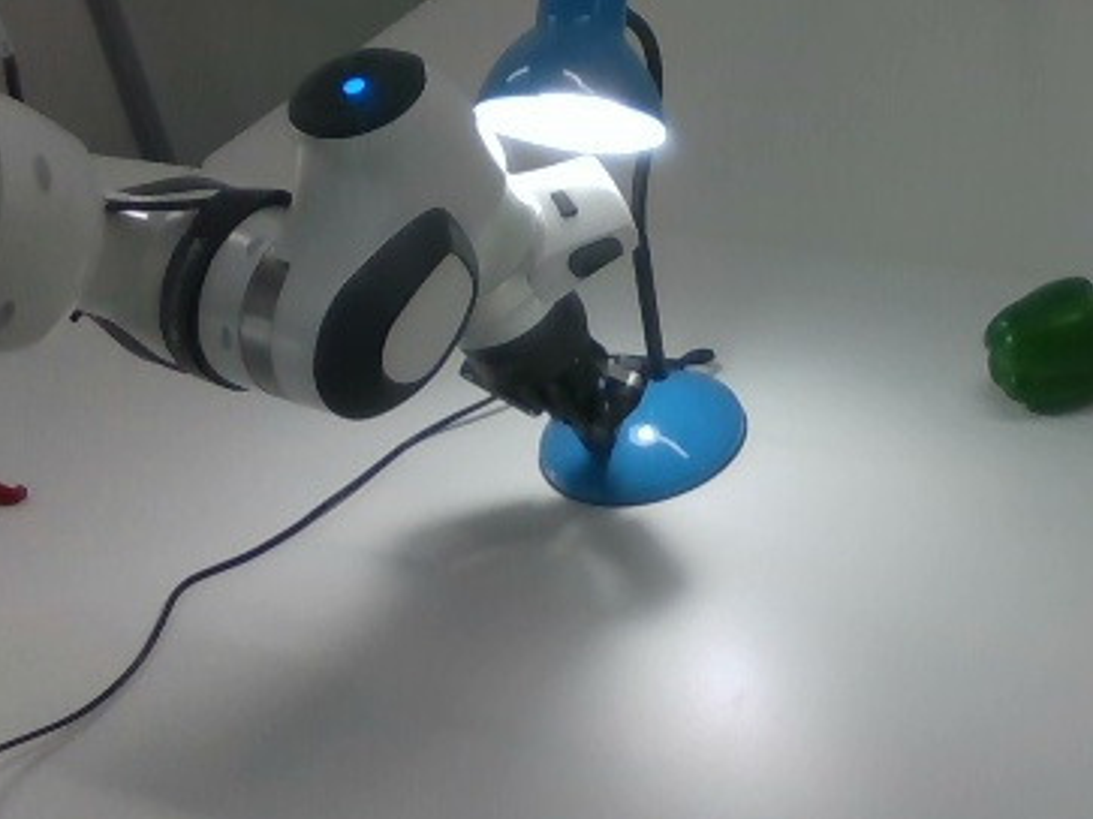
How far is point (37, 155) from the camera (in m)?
0.680
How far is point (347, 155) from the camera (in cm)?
87.4
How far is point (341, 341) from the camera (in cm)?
86.8
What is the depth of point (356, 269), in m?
0.875
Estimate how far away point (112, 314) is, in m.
0.899
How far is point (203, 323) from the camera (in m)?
0.896
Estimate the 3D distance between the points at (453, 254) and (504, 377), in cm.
16.1
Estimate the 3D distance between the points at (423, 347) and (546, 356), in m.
0.147
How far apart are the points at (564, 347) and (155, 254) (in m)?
0.240
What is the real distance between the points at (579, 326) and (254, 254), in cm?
22.1
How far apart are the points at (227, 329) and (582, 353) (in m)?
0.234
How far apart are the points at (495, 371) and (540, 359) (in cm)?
2.8
